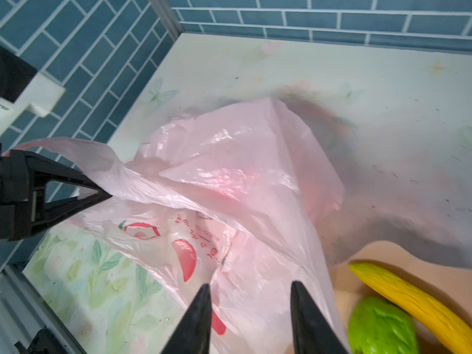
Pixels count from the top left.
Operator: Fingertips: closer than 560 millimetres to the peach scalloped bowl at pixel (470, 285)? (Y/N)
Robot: Y
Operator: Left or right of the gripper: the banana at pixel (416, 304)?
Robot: Right
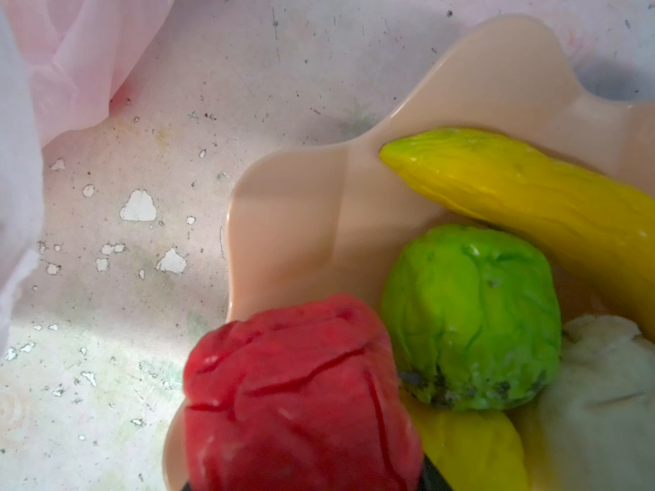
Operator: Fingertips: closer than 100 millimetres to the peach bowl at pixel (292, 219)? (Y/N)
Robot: Y
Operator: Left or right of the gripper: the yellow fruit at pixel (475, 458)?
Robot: Right
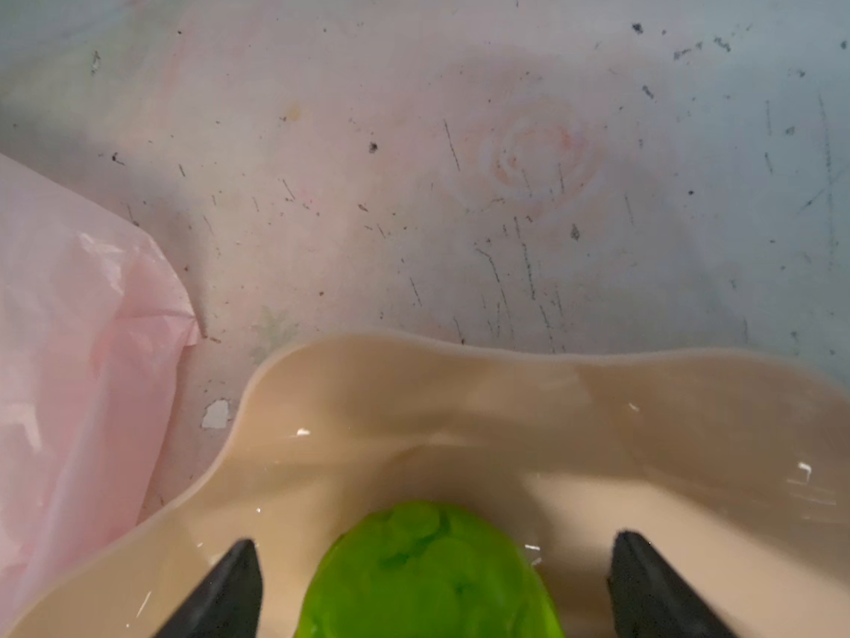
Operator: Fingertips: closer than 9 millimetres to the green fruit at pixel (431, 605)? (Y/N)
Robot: N
